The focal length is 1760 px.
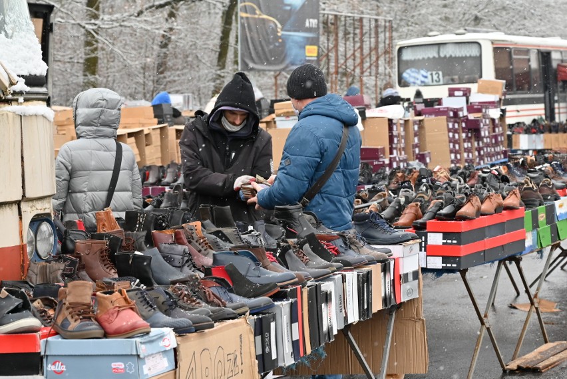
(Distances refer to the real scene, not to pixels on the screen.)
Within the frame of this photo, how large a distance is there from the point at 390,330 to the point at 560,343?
5017 mm

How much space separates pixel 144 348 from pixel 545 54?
46351 mm

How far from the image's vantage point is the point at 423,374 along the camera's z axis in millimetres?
13617

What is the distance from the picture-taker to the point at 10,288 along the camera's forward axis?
641cm

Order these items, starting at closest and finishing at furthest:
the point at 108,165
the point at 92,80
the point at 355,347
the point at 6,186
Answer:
the point at 6,186 < the point at 355,347 < the point at 108,165 < the point at 92,80

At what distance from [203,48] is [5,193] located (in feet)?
163

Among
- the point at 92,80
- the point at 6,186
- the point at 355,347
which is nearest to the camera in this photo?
the point at 6,186

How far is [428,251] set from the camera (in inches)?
480

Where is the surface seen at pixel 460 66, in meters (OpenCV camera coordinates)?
(4.82, -3.37, 48.10)

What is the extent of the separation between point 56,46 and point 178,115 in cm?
2430

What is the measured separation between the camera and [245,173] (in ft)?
39.4

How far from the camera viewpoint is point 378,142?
24131 millimetres

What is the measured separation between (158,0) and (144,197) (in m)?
33.1

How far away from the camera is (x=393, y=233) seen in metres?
10.9

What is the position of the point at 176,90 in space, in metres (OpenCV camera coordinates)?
(-3.64, -3.34, 59.61)

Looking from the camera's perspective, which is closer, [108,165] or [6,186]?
[6,186]

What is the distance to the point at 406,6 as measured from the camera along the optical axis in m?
68.1

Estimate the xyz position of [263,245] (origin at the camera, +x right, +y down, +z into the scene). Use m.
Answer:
(-0.10, 0.28, 8.78)

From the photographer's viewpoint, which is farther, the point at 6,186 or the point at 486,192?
the point at 486,192

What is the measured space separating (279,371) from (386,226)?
2077mm

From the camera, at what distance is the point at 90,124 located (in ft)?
39.4

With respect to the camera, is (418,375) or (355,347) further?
(418,375)

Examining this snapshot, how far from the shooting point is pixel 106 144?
1213 cm
